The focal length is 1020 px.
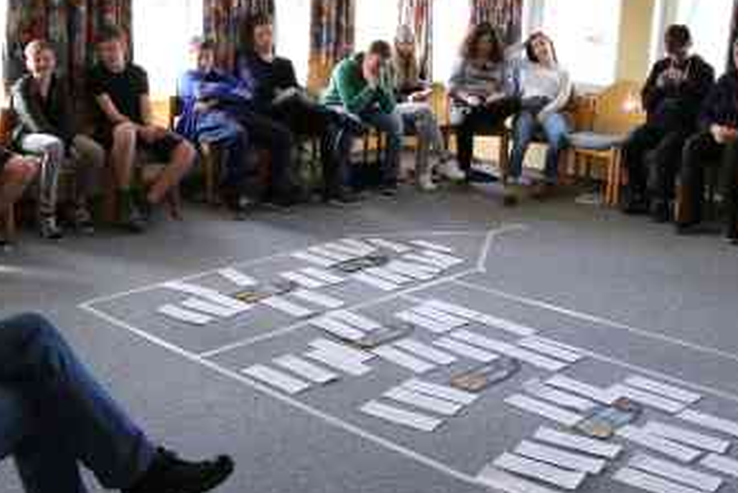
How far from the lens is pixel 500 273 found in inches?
223

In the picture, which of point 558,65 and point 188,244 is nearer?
point 188,244

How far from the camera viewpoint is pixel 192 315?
4.68 metres

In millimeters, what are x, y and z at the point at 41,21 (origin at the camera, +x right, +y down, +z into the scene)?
(-2115, -1452, 6436)

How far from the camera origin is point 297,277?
5.35 metres

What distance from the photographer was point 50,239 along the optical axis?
5.94 m

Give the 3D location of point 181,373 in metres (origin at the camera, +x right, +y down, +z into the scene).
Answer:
(-0.74, 0.50, 4.04)

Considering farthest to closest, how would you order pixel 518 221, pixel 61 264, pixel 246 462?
pixel 518 221 → pixel 61 264 → pixel 246 462

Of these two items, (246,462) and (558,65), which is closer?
(246,462)

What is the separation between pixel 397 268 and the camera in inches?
220

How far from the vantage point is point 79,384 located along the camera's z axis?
243 centimetres

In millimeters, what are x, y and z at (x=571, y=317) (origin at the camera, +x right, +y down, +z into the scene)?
(983, 343, 4975)

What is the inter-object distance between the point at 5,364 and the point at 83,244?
364 centimetres

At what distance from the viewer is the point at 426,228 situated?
6.58 metres

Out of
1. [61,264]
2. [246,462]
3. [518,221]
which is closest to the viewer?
[246,462]

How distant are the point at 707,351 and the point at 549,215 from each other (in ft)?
8.66

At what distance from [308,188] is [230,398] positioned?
147 inches

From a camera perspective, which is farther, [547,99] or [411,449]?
[547,99]

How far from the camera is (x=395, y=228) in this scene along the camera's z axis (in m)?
6.56

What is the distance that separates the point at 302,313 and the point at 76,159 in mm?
2219

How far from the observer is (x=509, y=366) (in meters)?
4.27

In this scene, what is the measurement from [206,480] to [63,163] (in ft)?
12.7

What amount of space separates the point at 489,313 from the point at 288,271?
45.6 inches
